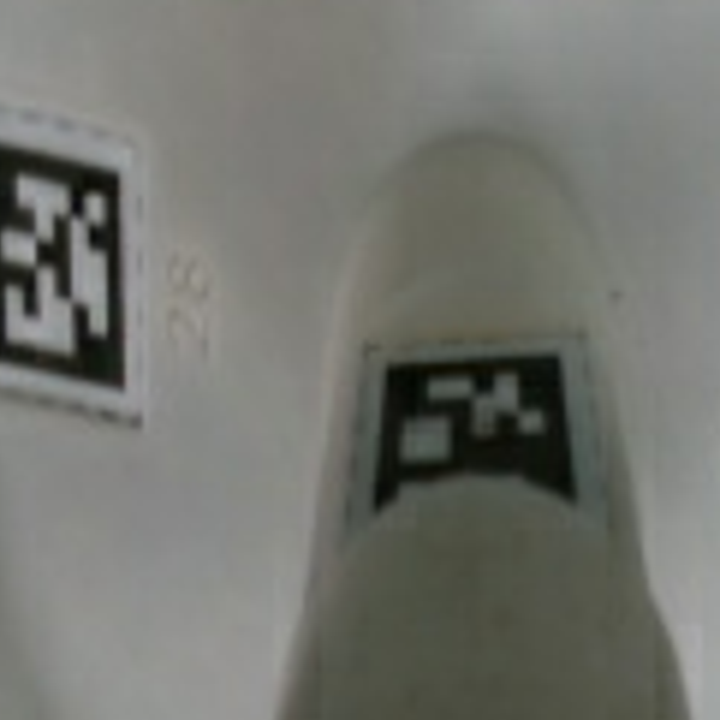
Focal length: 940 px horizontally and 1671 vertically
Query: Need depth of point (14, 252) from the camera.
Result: 0.145 m
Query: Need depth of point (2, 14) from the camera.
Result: 0.136 m
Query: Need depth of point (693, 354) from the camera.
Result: 0.136 m
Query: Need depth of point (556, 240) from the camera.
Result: 0.124 m
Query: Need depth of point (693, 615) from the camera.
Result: 0.146 m
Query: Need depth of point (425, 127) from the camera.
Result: 0.132 m
